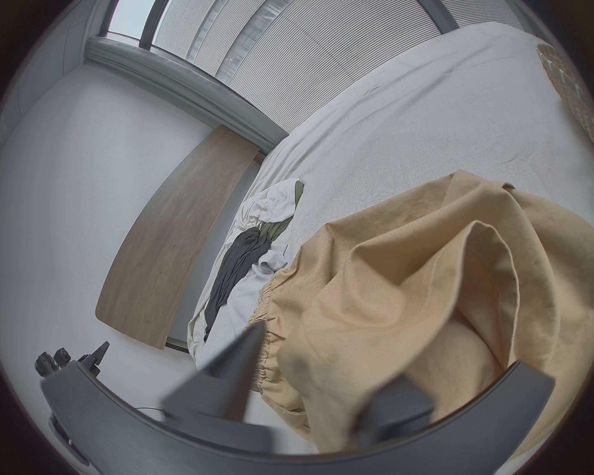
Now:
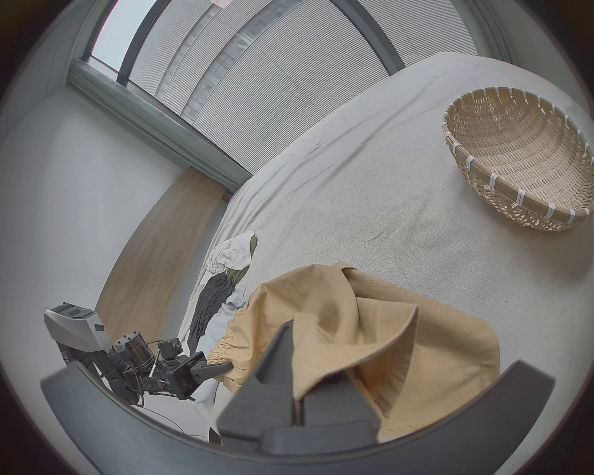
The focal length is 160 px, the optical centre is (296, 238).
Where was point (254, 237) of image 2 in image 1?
[299, 182]
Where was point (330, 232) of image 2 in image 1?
[434, 154]
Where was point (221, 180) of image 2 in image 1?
[255, 139]
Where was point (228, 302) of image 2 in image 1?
[262, 263]
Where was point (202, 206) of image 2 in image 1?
[233, 165]
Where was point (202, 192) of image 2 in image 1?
[233, 151]
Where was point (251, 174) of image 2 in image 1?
[287, 133]
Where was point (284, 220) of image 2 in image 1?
[346, 155]
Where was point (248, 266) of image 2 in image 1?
[291, 217]
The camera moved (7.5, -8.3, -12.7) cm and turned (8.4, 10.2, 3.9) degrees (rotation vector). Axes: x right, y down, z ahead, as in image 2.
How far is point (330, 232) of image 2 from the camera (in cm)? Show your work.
In image 1: (434, 154)
Lens distortion: too large to triangulate
Estimated depth ≈ 32.8 cm
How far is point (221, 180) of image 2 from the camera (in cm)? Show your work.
In image 1: (255, 139)
Lens distortion: too large to triangulate
Estimated depth ≈ 126.7 cm
